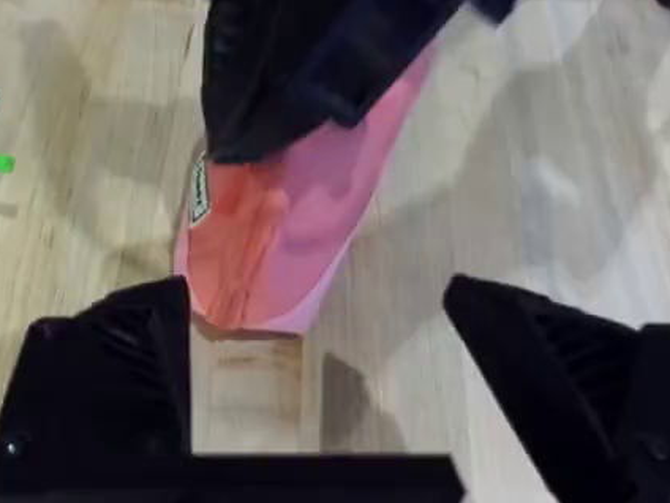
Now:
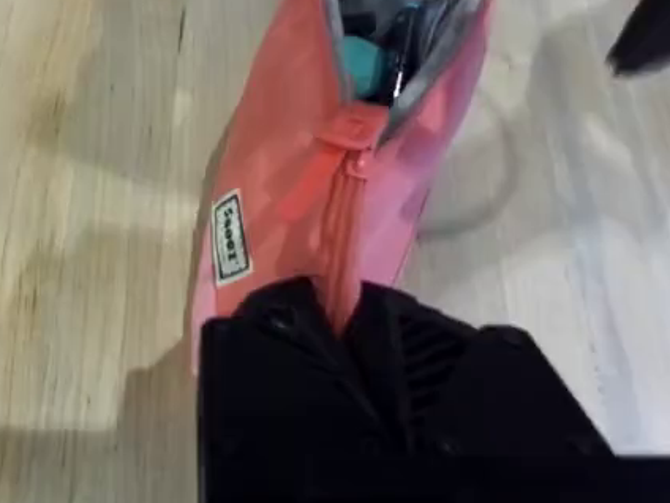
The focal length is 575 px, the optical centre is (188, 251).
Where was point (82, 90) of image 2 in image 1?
[104, 85]
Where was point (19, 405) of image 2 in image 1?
[32, 315]
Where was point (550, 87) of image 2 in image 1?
[514, 96]
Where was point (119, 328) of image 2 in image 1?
[117, 263]
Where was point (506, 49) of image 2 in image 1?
[474, 65]
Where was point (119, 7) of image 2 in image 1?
[139, 23]
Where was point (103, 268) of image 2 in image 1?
[108, 217]
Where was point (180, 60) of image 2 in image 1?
[185, 65]
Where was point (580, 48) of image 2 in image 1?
[546, 65]
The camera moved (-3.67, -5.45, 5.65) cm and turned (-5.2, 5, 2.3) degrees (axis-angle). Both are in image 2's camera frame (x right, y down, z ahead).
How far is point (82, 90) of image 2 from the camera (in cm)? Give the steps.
Same point in image 1: (104, 85)
Lens distortion: small
Without the rotation = (104, 85) rotated by (5.2, -5, -2.3) degrees = (40, 28)
Parallax in y = 28 - 90 = -62 px
Pixels from centre = 28 - 251 = -223 px
Depth = (focal length * move down - pixels from centre * move ahead) / parallax = (575 * (-5.45) - (-223) * 5.65) / (-62) = (-3133.75 - (-1259.95)) / (-62) = -1873.8 / (-62) = 30.2 cm
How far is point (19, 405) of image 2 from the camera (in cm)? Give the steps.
Same point in image 1: (32, 315)
Lens distortion: small
Without the rotation = (32, 315) rotated by (5.2, -5, -2.3) degrees = (-20, 271)
Parallax in y = 271 - 405 = -134 px
Pixels from centre = 271 - 251 = 20 px
Depth = (focal length * move down - pixels from centre * move ahead) / parallax = (575 * (-5.45) - 20 * 5.65) / (-134) = (-3133.75 - 113) / (-134) = -3246.75 / (-134) = 24.2 cm
